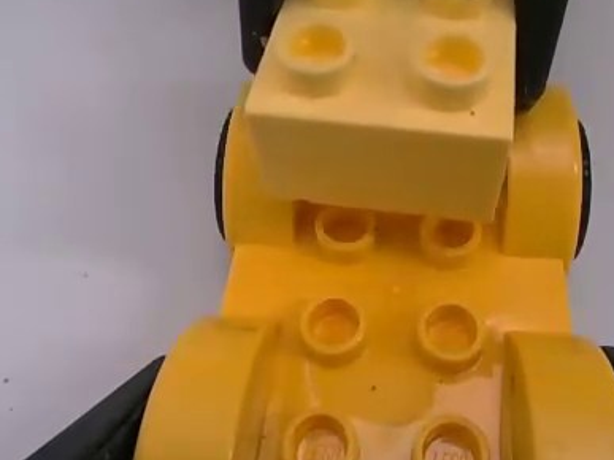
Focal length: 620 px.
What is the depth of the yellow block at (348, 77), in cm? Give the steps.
Physical size ≈ 3.2 cm
Edge pixels: (258, 71), (513, 89)
Size in pixels = √((513 − 258)² + (89 − 71)²) = 256 px
Depth = focal length × physical size / size in pixels = 620 × 3.2 / 256 = 7.8 cm
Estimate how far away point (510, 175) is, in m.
0.10
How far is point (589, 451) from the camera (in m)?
0.07
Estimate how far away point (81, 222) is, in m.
0.12
